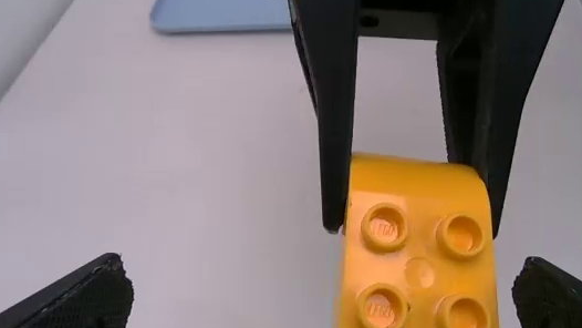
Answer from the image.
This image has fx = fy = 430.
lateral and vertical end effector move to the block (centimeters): right 2; up 1
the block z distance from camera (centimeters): 9
